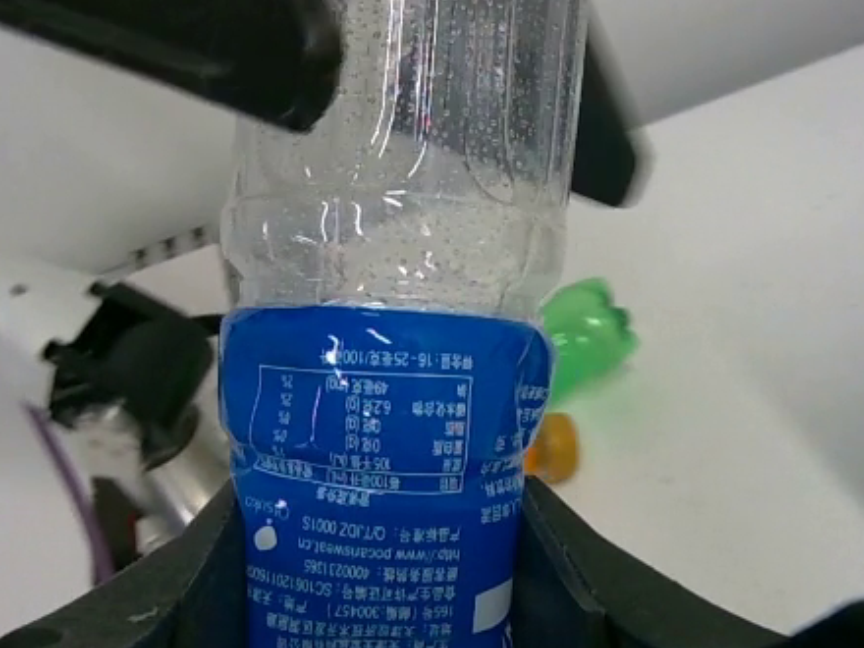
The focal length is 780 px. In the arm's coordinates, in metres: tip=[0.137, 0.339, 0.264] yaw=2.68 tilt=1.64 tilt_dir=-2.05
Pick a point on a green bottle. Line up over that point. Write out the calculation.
Green bottle: at (590, 330)
Spot straight below the gripper: (378, 493)
Gap right in the image ≈ 0.080 m
Gap up in the image ≈ 0.277 m
Image right, in the arm's axes = (cos(yaw), sin(yaw)) = (cos(2.68), sin(2.68)) = (-0.895, 0.445)
Image up, in the arm's axes = (-sin(yaw), cos(yaw)) = (-0.445, -0.895)
Move = gap right × image right + gap up × image up = 0.080 × (-0.895, 0.445) + 0.277 × (-0.445, -0.895) = (-0.195, -0.212) m
Goal = tip + move = (0.137, 0.339) + (-0.195, -0.212) = (-0.058, 0.127) m
Length of the move = √((-0.195)² + (-0.212)²) = 0.288 m
Lined up already (within 0.02 m)? 0.288 ≥ 0.02, so no
